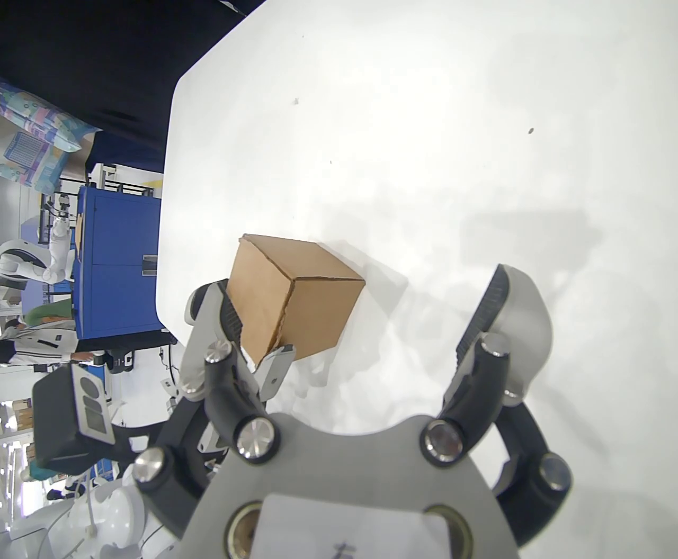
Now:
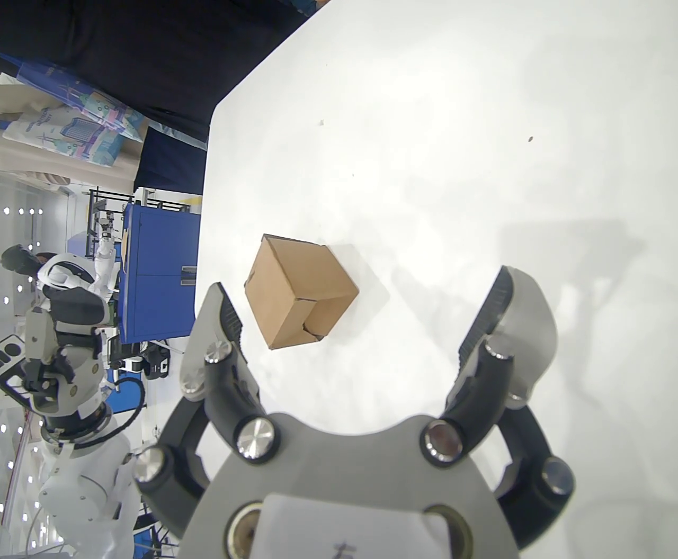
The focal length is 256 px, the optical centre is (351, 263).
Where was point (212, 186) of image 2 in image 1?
[175, 169]
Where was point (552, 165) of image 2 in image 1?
[557, 164]
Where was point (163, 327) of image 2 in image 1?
[124, 321]
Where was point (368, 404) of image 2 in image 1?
[350, 412]
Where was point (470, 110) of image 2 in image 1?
[469, 97]
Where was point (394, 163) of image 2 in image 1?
[382, 153]
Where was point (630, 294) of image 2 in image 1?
[634, 306]
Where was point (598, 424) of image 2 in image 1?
[595, 438]
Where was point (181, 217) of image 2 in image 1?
[143, 202]
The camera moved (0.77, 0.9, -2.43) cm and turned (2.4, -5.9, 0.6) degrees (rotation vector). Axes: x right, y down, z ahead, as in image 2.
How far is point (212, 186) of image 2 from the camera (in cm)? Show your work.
Same point in image 1: (175, 169)
Lens distortion: too large to triangulate
Depth by eye ≈ 63.7 cm
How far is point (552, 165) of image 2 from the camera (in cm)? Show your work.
Same point in image 1: (557, 164)
Lens distortion: small
Corrected for the turn = (557, 164) rotated by (-2.4, 5.9, -0.6) degrees = (599, 165)
Shift in x = 599 - 552 = 47 px
Pixels from centre = 599 - 351 = 248 px
Depth = (focal length × move right - pixels from centre × move ahead) / shift = (256 × 0.77 - 248 × (-2.43)) / 47 = (197.12 - (-602.64)) / 47 = 799.76 / 47 = 17.0 cm
